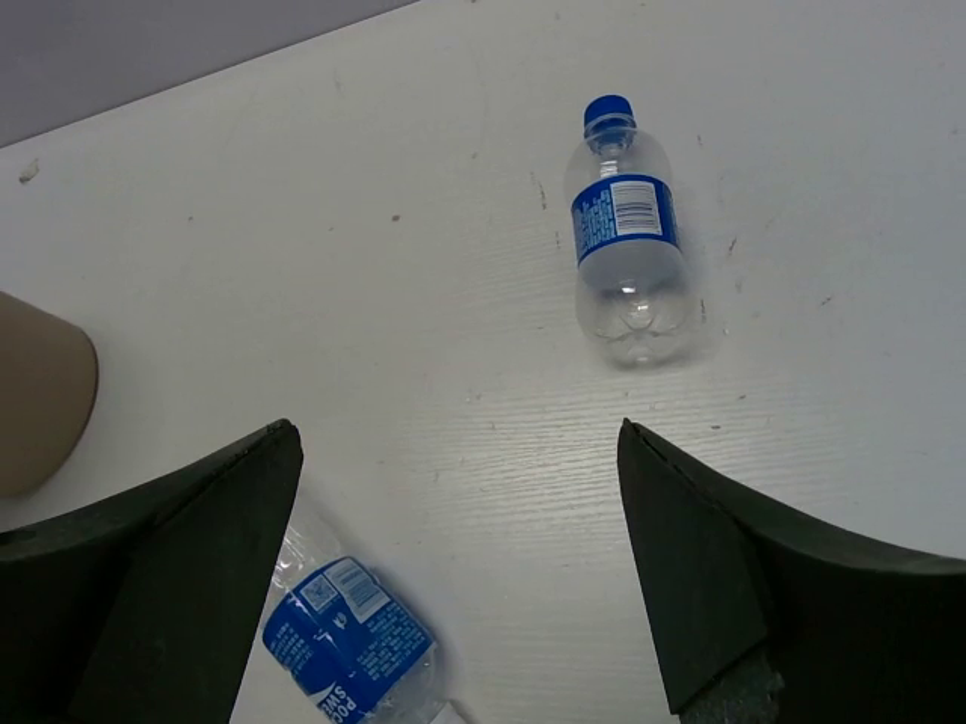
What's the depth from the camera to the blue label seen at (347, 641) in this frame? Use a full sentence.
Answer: The distance between the lens and the blue label seen at (347, 641) is 11.4 inches.
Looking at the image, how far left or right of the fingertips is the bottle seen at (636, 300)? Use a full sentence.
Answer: The side-to-side move that centers the gripper on the bottle seen at (636, 300) is 3.8 inches right.
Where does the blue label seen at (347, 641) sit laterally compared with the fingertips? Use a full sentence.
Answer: Measured sideways from the fingers, the position of the blue label seen at (347, 641) is 2.4 inches left.
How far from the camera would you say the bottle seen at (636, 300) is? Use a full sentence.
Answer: From the viewpoint of this photo, the bottle seen at (636, 300) is 13.9 inches away.
